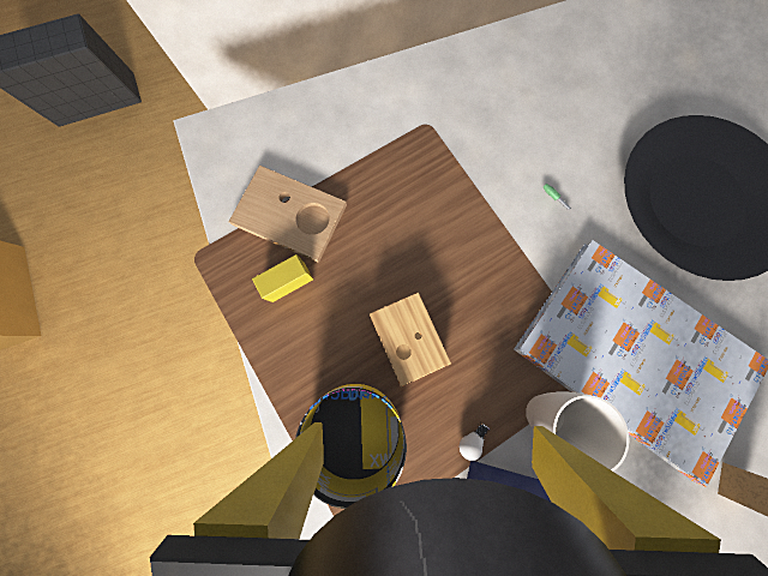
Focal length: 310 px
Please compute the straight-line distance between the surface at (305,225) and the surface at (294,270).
6 cm

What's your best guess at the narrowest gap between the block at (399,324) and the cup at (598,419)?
9 cm

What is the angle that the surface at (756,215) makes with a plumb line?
68 deg

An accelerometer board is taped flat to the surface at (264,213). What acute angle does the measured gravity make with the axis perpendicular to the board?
0 deg

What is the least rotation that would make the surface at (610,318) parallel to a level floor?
0 deg

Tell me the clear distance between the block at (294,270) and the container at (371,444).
11 cm

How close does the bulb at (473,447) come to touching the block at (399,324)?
7 cm

